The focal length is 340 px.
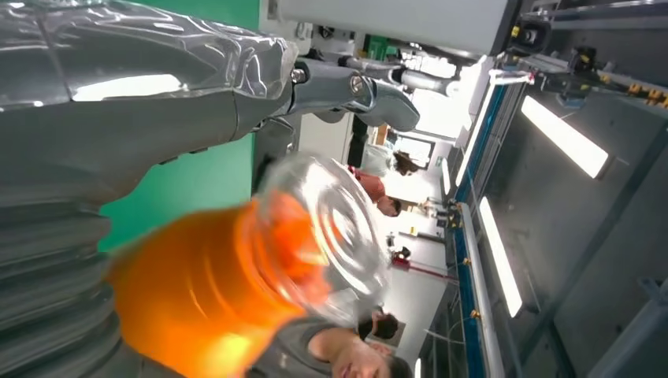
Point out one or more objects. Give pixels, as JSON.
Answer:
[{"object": "orange shoulder", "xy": [205, 292]}]

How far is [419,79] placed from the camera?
55.43 inches

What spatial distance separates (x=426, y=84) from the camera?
1.409 metres
